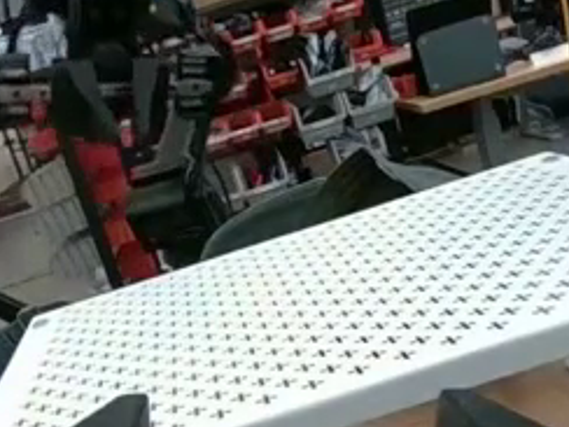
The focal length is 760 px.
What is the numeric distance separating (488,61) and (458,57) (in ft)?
0.309

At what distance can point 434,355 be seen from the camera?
9.58 inches

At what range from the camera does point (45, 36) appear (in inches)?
23.37

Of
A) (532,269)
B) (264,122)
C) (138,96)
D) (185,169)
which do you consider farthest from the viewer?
(264,122)

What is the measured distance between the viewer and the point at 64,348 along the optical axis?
359 mm

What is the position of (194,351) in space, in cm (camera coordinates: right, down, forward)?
(-3.8, 5.7, 30.8)

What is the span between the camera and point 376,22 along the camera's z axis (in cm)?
246.3

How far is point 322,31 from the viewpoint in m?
2.374

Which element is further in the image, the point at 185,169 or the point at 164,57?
the point at 185,169

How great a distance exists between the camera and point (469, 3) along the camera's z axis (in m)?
2.380

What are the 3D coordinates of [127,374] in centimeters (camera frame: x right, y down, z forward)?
(-6.6, 6.7, 30.3)

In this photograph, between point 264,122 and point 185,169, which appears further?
point 264,122

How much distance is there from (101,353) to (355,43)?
2179mm

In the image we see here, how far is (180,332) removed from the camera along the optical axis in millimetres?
336

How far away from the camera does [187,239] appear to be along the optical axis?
741 millimetres

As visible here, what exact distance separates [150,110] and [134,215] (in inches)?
6.48

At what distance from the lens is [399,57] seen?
245.2 cm

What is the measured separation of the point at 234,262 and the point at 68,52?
0.855 feet

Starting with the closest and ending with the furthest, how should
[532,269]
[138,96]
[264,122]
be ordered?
[532,269] < [138,96] < [264,122]

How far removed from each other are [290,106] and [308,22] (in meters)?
0.252

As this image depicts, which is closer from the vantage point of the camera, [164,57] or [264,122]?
[164,57]

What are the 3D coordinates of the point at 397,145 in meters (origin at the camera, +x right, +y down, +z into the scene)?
(0.345, -0.205, 2.436)

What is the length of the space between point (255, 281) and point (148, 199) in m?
0.363
